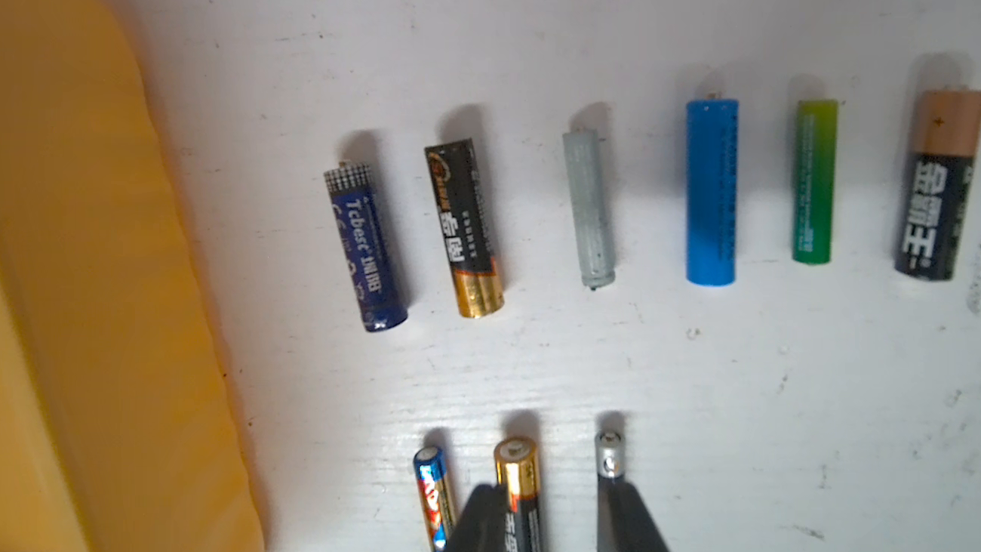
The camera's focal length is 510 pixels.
Given the gripper's current pointing direction, how far ahead of the fingertips is the black-and-copper battery located at (452, 158) (centimeters)?
7.1
Tell me the sideways offset of the black-and-copper battery located at (452, 158) relative to the end effector. In centimeters, please.
left: 2.7
Up or down, and how much, to bring the fingers in line with the black-and-copper battery located at (452, 158) in the wrist camera picture (centimeters)?
up: 3.9
